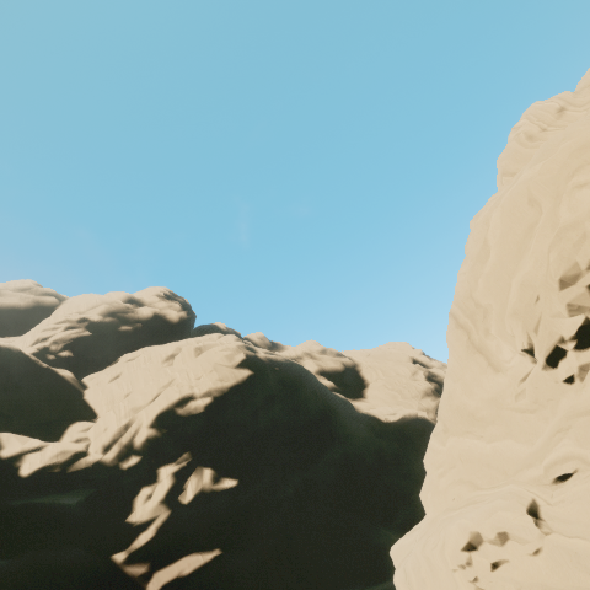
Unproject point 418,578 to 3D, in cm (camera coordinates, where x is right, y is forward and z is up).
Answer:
(634, 2158, -1484)

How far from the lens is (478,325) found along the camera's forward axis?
2494 cm

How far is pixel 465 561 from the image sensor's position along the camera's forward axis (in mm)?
17585

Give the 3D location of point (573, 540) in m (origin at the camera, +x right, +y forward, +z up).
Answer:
(10.20, 15.70, -9.08)

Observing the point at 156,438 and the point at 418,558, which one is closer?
the point at 418,558

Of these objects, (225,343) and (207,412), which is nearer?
(207,412)

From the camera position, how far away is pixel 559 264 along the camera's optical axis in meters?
19.0

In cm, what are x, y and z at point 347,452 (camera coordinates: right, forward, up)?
(705, 5678, -2226)

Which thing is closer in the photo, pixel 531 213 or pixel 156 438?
pixel 531 213

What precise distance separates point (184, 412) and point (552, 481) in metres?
35.1

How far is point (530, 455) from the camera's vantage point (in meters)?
19.9

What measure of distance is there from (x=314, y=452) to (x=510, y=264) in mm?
37259

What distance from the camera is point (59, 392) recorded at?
163ft

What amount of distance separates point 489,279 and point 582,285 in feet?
17.9

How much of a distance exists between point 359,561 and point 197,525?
680 inches

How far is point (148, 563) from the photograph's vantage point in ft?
112

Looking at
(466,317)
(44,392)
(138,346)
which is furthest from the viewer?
(138,346)

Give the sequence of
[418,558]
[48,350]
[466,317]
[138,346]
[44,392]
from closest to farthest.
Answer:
[418,558]
[466,317]
[44,392]
[48,350]
[138,346]

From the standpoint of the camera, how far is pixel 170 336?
7238 centimetres

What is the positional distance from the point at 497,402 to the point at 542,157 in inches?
547

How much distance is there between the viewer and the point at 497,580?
54.3 feet

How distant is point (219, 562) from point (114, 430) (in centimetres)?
1706

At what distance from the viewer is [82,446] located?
137 feet
